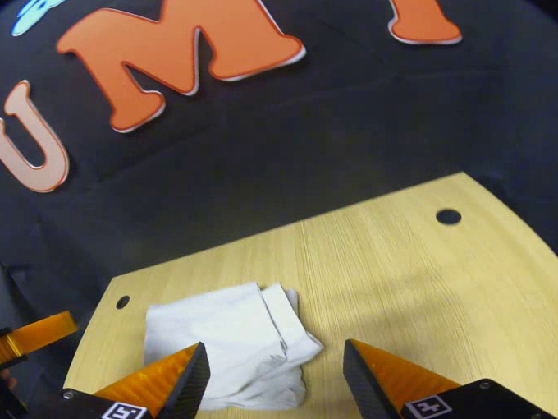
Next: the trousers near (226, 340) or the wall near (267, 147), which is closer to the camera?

the trousers

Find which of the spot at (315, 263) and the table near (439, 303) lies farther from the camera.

the spot at (315, 263)

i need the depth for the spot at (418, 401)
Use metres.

~0.060 metres

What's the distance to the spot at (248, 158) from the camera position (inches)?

~18.7 inches

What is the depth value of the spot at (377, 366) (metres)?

~0.100 metres

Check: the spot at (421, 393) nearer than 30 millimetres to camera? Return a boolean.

false

